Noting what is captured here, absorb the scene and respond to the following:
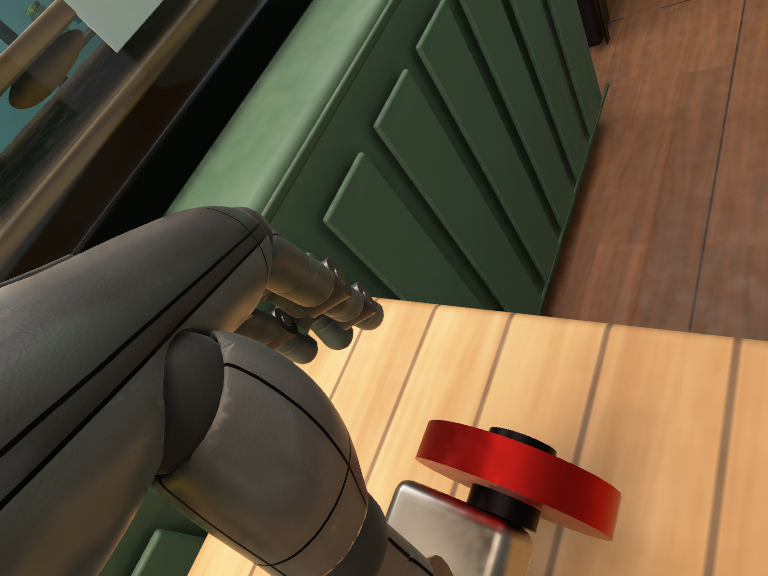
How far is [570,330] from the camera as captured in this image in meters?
0.38

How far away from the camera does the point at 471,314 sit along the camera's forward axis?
436mm

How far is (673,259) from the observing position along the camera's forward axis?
1241 mm

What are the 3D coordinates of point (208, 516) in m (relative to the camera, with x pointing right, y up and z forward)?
(-0.032, -0.042, 0.086)

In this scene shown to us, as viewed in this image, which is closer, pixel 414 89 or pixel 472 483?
pixel 472 483

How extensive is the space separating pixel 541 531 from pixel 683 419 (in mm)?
118

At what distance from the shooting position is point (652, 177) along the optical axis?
140.8cm

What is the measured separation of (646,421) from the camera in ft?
1.03

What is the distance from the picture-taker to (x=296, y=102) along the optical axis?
0.67 meters

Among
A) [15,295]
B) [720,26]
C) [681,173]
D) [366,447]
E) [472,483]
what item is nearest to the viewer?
[15,295]

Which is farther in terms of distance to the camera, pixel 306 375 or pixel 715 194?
pixel 715 194

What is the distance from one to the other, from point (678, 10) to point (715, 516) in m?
2.06

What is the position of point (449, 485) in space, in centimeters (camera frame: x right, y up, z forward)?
(5.1, -15.3, 36.1)

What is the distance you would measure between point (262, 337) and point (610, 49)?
2.07 metres

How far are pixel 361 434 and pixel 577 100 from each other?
4.360ft

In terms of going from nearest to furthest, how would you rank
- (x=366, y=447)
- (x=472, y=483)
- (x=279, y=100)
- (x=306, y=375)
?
(x=306, y=375), (x=472, y=483), (x=366, y=447), (x=279, y=100)

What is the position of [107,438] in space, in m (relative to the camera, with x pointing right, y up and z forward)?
(-0.038, -0.021, 0.064)

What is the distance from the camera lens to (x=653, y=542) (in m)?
0.28

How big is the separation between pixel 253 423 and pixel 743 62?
6.307 ft

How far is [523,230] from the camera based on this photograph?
3.656ft

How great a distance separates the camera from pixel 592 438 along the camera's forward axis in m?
0.33

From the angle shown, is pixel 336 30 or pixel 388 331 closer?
pixel 388 331

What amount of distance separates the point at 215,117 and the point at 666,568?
791 mm
